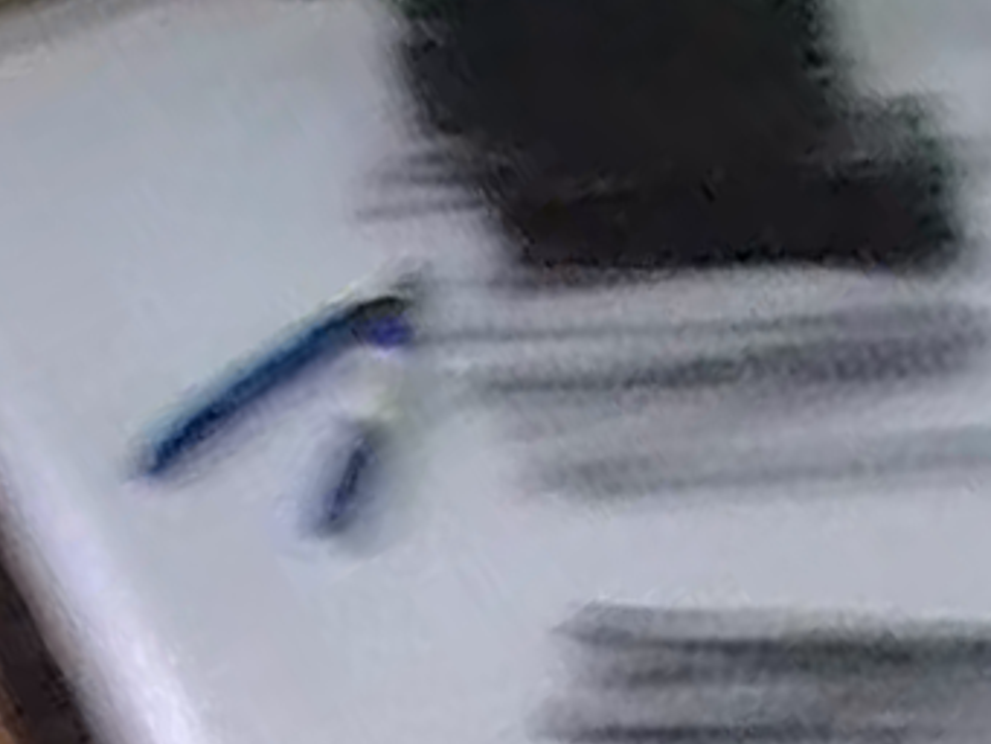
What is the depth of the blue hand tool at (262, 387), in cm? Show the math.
Edge pixels: (139, 476), (425, 286)
Actual size parallel to the image plane ~ 10.5 cm
Size in the image = sqrt((425 - 139)**2 + (476 - 286)**2) = 343 px
Focal length ~ 1950 px
Distance = focal length * actual size / size in the image = 1950 * 10.5 / 343 = 59.7 cm
